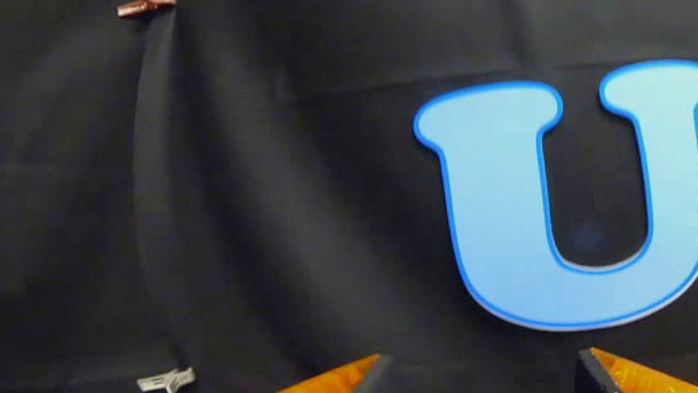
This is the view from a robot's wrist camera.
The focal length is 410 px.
I need to know: is the spot at pixel column 437, row 263 nearer the camera than the spot at pixel column 291, row 121 is?
Answer:
yes
How far is the spot at pixel column 313, row 29 from me, looking through this camera in m? Just the number.
Answer:
0.518
distance from camera to the spot at pixel column 604, row 133 in m? Just the number.
Answer:
0.338
Kindly provide the distance between the spot at pixel column 604, row 133 and the spot at pixel column 437, row 263. Give it in m. Just the number.
Answer:
0.245
distance the spot at pixel column 291, row 121 and the spot at pixel column 332, row 102
Give it in m. Just the number.
Answer:
0.069
